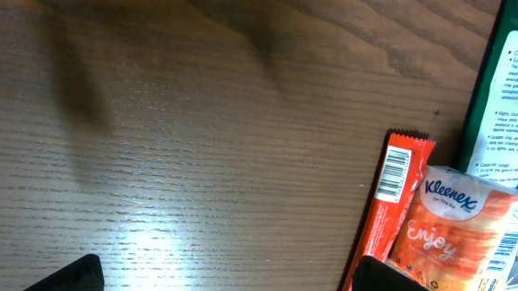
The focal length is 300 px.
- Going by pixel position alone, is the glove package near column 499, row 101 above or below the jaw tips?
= above
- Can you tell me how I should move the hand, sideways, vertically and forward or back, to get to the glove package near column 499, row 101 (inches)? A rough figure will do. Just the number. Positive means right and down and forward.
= (+7, -1, +4)
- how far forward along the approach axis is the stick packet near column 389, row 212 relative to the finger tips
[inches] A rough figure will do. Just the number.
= 3
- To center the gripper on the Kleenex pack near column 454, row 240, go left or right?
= right
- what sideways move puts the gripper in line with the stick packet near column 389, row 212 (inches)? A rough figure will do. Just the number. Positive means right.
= +4
